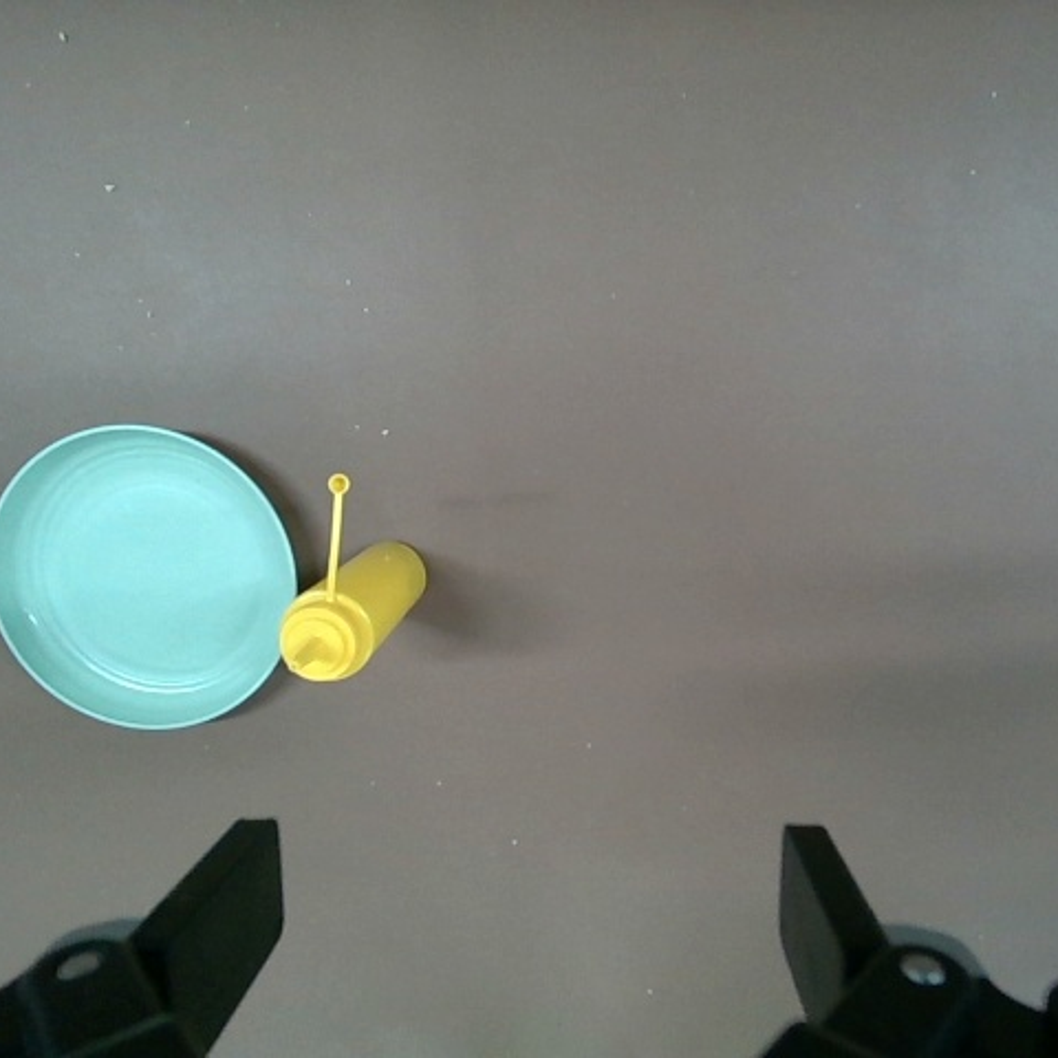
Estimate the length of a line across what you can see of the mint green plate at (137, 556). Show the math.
True span: about 19.6 cm
Edge pixels: (103, 718), (172, 434)
Span in the image = sqrt((172 - 103)^2 + (718 - 434)^2) = 292 px
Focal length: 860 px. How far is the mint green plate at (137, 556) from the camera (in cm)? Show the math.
Depth = focal length * true span / span in the image = 860 * 19.6 / 292 = 57.7 cm
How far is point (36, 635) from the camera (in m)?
0.555
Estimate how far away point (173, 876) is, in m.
0.601
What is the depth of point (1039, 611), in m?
0.563
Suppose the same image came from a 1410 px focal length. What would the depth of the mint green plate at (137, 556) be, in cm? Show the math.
Depth = focal length * true span / span in the image = 1410 * 19.6 / 292 = 94.6 cm
